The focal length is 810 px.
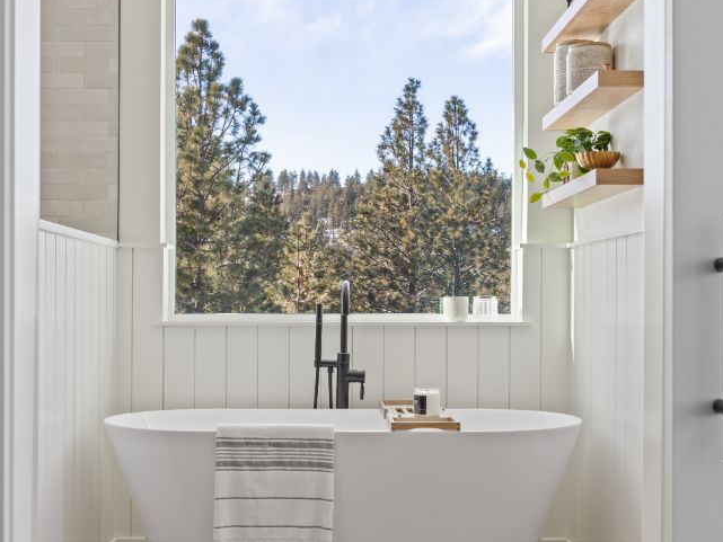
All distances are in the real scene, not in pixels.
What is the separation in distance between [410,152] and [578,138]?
102 centimetres

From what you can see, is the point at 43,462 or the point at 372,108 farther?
the point at 372,108

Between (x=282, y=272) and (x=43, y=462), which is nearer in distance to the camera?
(x=43, y=462)

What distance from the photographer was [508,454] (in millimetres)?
2792

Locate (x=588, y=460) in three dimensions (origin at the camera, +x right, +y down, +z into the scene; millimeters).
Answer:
(953, 797, 3397)

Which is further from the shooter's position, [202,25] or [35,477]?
[202,25]

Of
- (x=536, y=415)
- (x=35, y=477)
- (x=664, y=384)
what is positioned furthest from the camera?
(x=536, y=415)

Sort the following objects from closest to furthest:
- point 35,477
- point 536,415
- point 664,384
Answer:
point 664,384 < point 35,477 < point 536,415

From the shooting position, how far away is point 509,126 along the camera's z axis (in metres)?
3.89

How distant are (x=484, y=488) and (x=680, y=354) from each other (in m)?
1.54

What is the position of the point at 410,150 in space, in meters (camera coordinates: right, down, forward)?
(0.23, -0.58, 3.92)

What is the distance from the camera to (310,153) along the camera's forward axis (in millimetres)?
3918

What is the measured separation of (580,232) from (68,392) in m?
2.22

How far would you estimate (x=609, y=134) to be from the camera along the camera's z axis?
3065 millimetres

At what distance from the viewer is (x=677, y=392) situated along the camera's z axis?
1.39 m

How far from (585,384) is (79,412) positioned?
6.79ft

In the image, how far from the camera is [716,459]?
4.52 feet

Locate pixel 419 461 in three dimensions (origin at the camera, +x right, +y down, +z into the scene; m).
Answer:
(0.20, 0.66, 2.78)

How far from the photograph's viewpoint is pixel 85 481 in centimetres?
315

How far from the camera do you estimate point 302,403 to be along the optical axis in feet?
12.0

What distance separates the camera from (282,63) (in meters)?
3.93

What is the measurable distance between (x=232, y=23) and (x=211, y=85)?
0.31 m

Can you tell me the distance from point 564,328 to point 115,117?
7.38ft
